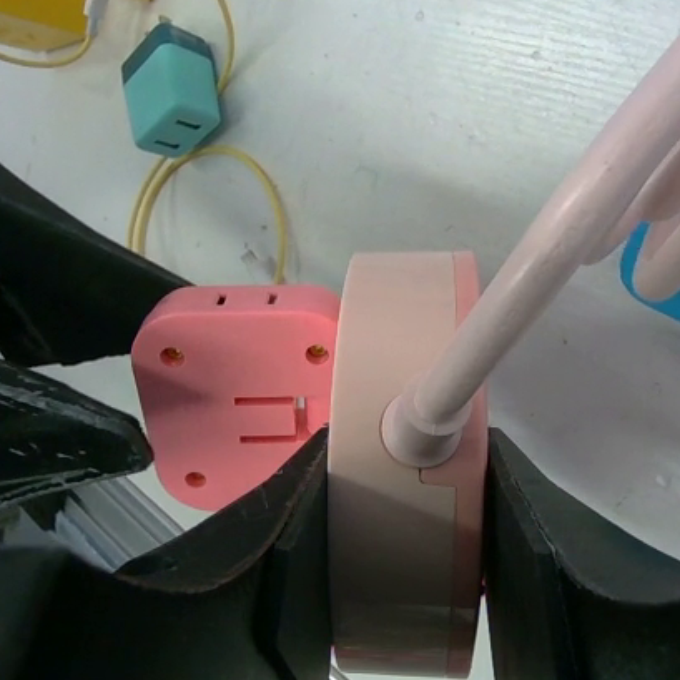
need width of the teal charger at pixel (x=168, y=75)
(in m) 0.043 metres
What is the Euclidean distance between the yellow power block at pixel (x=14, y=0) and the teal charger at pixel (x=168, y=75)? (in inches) 4.5 inches
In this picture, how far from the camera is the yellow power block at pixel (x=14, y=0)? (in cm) 32.5 centimetres
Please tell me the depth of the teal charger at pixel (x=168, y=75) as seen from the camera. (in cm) 28.7 centimetres
